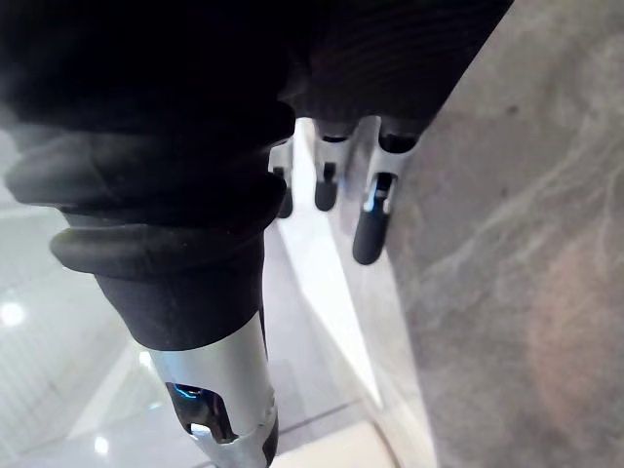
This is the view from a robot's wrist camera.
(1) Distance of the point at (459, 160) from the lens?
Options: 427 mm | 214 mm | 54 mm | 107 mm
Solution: 107 mm
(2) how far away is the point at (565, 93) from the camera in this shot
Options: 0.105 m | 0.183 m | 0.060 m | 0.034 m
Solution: 0.105 m
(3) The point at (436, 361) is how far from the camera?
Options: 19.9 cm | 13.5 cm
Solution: 13.5 cm
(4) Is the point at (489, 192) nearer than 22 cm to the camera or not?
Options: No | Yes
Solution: Yes
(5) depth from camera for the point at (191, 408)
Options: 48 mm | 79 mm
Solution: 79 mm
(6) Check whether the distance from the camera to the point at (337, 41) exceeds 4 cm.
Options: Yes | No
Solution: Yes
